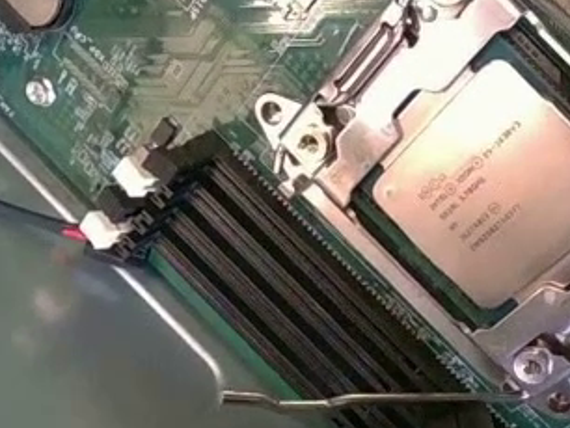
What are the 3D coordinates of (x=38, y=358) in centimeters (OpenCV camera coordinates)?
(-5.7, 3.4, 18.0)

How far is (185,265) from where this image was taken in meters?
0.200

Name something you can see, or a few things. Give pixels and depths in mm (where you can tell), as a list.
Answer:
- thin wire lever [345,401]
- processor socket [548,177]: 140 mm
- cpu [502,200]: 146 mm

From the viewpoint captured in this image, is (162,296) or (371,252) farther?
(162,296)

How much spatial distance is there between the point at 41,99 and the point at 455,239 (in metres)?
0.120

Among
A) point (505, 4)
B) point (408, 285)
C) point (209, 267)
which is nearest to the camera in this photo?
point (505, 4)

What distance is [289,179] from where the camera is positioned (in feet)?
0.582

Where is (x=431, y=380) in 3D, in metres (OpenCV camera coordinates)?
(0.036, 0.041, 0.178)

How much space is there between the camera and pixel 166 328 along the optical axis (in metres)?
0.206

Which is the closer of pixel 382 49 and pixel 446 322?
pixel 382 49

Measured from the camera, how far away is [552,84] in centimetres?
13.8

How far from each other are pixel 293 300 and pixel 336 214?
0.091ft

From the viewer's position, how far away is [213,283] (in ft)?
0.649

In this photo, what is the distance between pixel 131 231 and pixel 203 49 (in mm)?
50

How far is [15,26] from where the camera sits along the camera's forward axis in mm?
197

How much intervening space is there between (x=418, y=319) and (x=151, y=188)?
2.81 inches

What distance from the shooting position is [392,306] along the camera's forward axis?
0.586 feet

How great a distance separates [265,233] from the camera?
0.616 feet
